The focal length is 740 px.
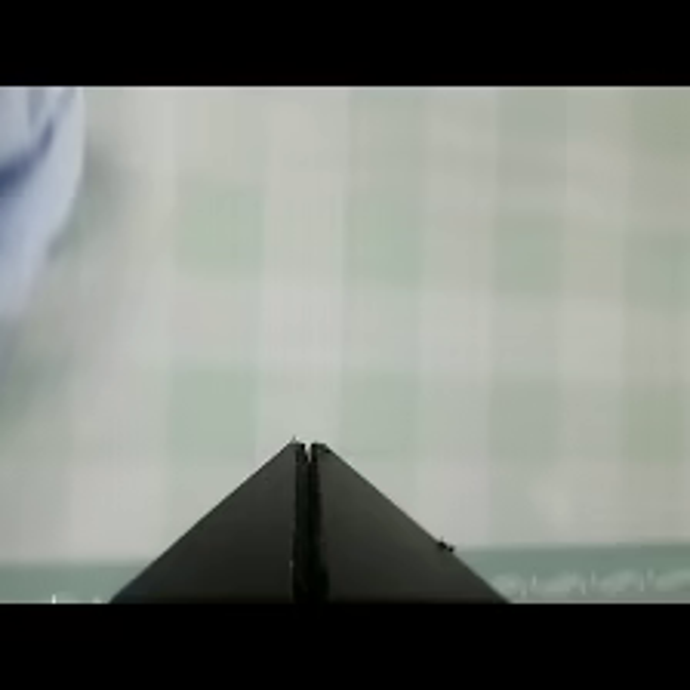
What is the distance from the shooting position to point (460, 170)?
0.363 meters

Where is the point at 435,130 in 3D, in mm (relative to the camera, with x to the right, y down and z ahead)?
(55, -110, 359)

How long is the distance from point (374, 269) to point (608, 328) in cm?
13.5

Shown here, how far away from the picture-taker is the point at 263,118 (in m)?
0.334

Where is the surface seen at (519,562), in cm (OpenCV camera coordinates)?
(9.8, 10.2, 36.8)

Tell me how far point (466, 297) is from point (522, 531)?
0.395 ft

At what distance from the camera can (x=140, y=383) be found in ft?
1.047

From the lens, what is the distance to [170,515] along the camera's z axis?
12.64 inches

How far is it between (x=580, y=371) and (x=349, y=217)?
0.481ft

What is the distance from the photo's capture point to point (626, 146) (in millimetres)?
391

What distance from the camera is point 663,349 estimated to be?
40.0cm

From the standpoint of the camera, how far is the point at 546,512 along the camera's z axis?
37.5cm

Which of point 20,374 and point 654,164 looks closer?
point 20,374

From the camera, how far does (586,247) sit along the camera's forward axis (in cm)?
38.5

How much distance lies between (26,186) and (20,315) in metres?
0.053

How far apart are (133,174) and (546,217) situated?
0.205 meters

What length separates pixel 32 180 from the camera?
304 millimetres

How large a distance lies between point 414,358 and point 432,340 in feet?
0.043

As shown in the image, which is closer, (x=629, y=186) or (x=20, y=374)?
(x=20, y=374)

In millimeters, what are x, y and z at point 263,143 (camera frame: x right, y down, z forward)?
(-26, -97, 334)
